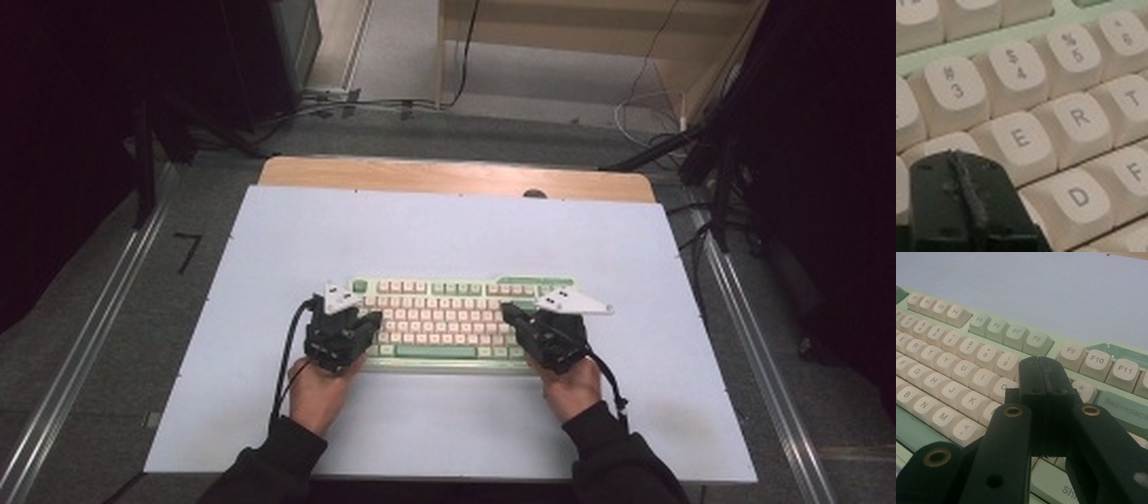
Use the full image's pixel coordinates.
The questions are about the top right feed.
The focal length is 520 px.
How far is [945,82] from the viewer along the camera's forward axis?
0.127 meters

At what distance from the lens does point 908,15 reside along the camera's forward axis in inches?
5.25

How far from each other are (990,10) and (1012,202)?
7.7 cm

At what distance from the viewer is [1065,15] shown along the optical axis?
0.167 metres

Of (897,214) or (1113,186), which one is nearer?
(897,214)

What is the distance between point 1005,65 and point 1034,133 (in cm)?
1.9

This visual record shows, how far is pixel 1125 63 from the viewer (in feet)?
0.514

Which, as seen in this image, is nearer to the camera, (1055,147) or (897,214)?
(897,214)

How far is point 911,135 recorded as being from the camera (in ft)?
0.390

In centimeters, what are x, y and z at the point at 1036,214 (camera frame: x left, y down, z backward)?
(-0.3, 2.0, -12.0)

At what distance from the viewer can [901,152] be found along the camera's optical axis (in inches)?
4.69

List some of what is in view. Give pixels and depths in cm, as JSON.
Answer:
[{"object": "keyboard", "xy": [1132, 128], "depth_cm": 14.6}]

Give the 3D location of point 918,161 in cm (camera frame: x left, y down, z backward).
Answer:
(2.2, 0.7, -10.9)

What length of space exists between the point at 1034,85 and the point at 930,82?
1.08 inches

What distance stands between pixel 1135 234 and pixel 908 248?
2.42 inches

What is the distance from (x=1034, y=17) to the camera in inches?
6.30

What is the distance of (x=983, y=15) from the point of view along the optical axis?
147 mm
